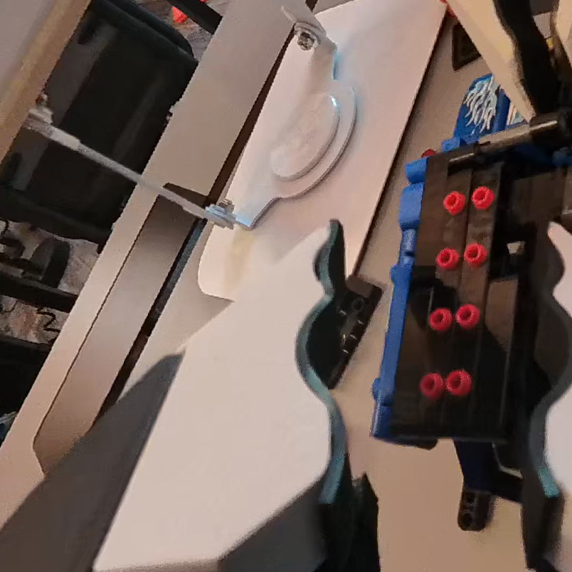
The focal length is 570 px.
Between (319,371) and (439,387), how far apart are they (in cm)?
3.8

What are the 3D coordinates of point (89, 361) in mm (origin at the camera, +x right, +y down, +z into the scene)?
(-152, 64, 545)

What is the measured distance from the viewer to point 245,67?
0.523 meters

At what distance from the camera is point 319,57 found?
1.340 ft

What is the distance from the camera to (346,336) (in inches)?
11.20

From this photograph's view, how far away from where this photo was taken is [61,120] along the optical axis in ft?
4.551

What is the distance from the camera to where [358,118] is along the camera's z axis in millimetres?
352

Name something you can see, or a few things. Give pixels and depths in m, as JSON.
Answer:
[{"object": "Lego model", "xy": [459, 315], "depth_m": 0.133}]

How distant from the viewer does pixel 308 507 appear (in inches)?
2.77

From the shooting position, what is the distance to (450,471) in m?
0.218

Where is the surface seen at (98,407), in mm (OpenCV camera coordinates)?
(-133, 94, 499)

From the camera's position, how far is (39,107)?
287 millimetres
